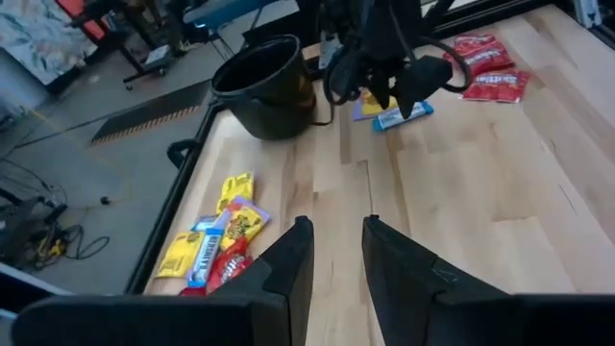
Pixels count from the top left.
The hand-frame displacement from the fingertips to the black bucket at pixel (265, 86) is 8.1 cm left, 2.0 cm up and 40.6 cm forward.
